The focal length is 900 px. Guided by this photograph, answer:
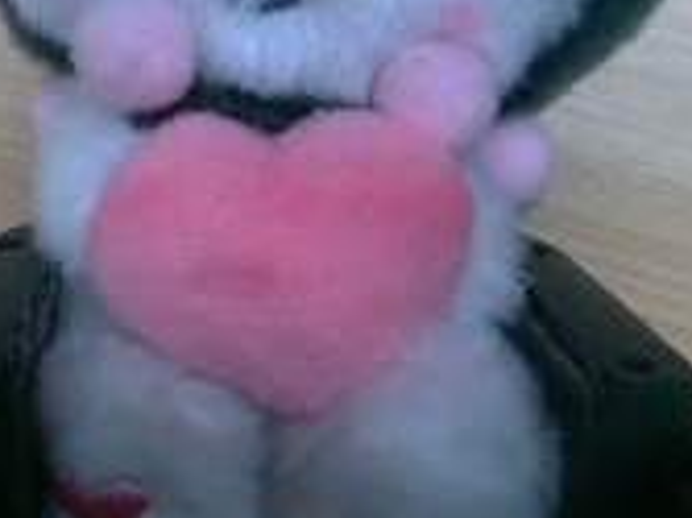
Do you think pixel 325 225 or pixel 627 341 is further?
pixel 627 341

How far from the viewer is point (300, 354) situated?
0.063 metres

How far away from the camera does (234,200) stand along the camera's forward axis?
0.061 meters

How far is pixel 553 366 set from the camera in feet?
0.269

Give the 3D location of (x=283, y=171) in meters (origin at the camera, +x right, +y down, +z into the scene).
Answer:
(-0.004, -0.006, 0.063)

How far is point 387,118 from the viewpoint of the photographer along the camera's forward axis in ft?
0.223

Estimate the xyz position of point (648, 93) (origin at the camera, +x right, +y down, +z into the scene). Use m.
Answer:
(0.049, -0.027, 0.160)

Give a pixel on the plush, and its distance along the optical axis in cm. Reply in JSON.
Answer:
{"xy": [287, 180], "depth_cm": 6.3}

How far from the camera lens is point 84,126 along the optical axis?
7.1 cm

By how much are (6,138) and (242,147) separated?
0.297 ft

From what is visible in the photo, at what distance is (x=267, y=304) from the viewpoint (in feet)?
0.201

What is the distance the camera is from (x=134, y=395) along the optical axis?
67 millimetres

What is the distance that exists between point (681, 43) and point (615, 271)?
0.039 metres

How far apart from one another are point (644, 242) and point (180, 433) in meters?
0.113

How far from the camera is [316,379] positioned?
65 millimetres

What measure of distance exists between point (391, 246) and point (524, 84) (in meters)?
0.021
